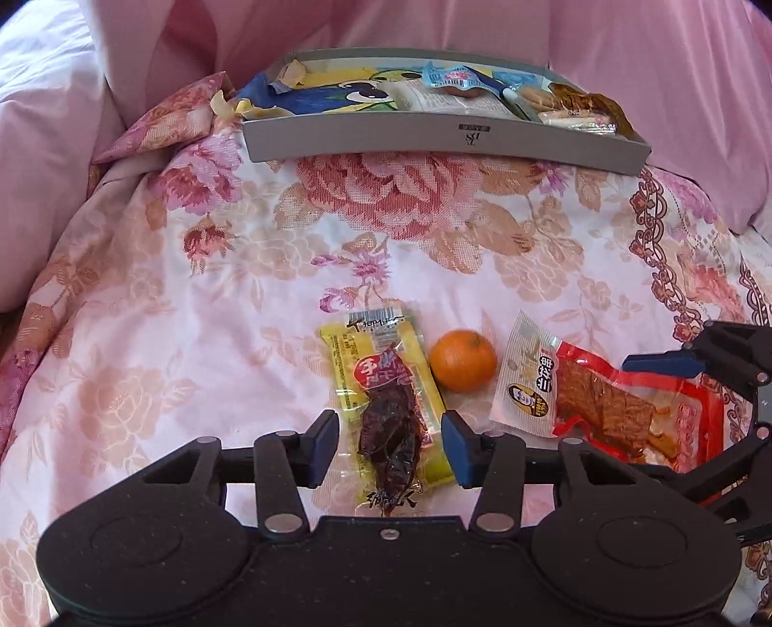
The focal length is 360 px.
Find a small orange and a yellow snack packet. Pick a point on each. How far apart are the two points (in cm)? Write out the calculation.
Small orange: at (462, 360), depth ≈ 18.3 cm
Yellow snack packet: at (386, 391), depth ≈ 17.6 cm
Gap in the image plane ≈ 4.1 cm
Depth gap = 18.3 - 17.6 = 0.7 cm
Distance = sqrt(gap in the image plane^2 + depth gap^2) = sqrt(4.1^2 + 0.7^2) = 4.2 cm
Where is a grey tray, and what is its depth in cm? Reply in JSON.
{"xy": [449, 140], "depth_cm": 23.6}
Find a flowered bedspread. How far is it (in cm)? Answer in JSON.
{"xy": [193, 299], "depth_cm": 22.0}
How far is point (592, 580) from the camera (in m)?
0.041
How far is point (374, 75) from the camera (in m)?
0.359
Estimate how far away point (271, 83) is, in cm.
27.5
